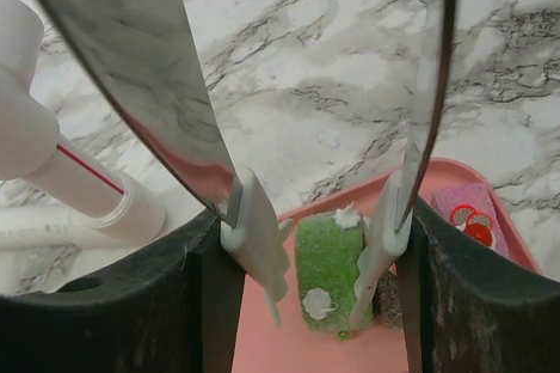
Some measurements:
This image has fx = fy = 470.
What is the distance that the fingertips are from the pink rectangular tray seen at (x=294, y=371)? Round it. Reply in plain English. Right now, the pink rectangular tray seen at (x=294, y=371) is 14 centimetres from the gripper tips.
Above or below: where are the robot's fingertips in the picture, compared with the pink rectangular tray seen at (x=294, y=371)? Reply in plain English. In the picture, the robot's fingertips are above the pink rectangular tray seen at (x=294, y=371).
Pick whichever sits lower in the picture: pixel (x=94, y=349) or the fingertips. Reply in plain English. In the picture, pixel (x=94, y=349) appears lower than the fingertips.
